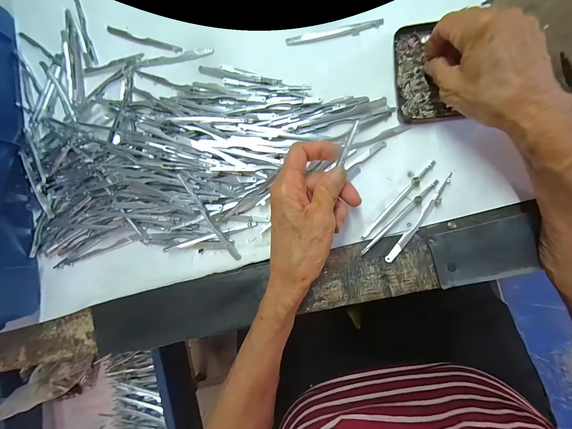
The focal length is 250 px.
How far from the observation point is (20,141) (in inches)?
11.99

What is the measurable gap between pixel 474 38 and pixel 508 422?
0.937 feet

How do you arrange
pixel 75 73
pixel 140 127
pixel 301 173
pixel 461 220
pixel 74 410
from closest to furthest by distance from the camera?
pixel 301 173 < pixel 461 220 < pixel 140 127 < pixel 75 73 < pixel 74 410

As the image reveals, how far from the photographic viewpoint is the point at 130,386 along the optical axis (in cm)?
40.8

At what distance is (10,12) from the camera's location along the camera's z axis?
1.073 feet

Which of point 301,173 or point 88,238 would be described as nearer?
point 301,173

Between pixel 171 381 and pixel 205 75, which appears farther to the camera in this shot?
pixel 171 381

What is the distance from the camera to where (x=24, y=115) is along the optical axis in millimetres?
307

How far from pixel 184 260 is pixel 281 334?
130 millimetres

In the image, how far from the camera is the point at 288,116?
257 millimetres

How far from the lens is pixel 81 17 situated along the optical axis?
31.8 centimetres

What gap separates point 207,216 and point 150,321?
4.99 inches

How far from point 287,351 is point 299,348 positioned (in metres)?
0.025

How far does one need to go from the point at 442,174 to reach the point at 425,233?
0.059 metres

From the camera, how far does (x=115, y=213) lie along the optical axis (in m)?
0.272

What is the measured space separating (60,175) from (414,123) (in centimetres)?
38.9

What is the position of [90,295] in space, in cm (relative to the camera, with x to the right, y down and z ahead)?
(-21.9, 9.1, 27.9)

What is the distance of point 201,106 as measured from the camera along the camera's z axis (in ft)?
0.902

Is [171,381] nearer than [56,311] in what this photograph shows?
No

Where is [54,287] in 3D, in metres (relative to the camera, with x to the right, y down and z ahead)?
(-0.270, 0.085, 0.290)

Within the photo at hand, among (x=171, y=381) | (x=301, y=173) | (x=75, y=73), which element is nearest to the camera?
(x=301, y=173)

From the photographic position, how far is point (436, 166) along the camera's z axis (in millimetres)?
244

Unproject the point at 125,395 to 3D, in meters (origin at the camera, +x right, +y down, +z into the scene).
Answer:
(-0.261, 0.294, 0.406)
